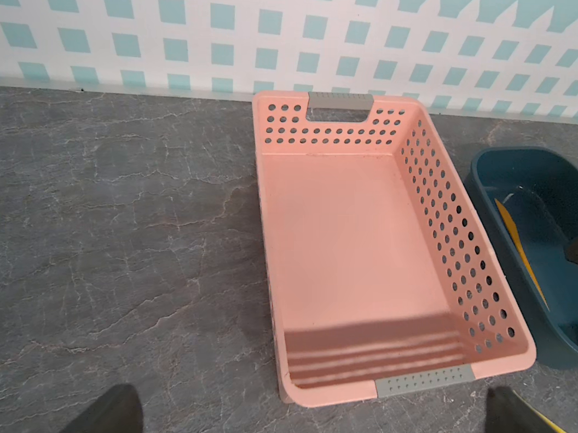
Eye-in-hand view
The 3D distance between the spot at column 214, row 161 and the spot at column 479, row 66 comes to 17.0 in.
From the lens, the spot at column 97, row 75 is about 20.0 in away.
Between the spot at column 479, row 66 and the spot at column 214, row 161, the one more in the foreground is the spot at column 214, row 161.
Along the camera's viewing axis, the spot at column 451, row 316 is 15.1 in out.
